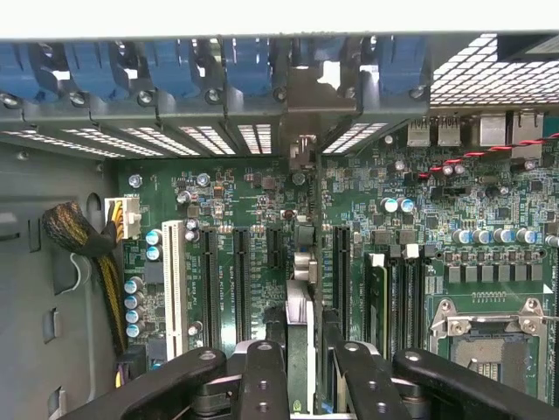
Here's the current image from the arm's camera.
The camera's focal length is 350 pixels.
| camera-to-board @ x=254, y=201 distance | 8 in. |
| distance the board @ x=254, y=201 to point x=493, y=120 | 6 in. |
| which farther point x=149, y=79 or point x=493, y=120 | Point x=493, y=120. |
| depth to point x=225, y=175 | 8 in. |
| depth of point x=177, y=322 | 8 in. |
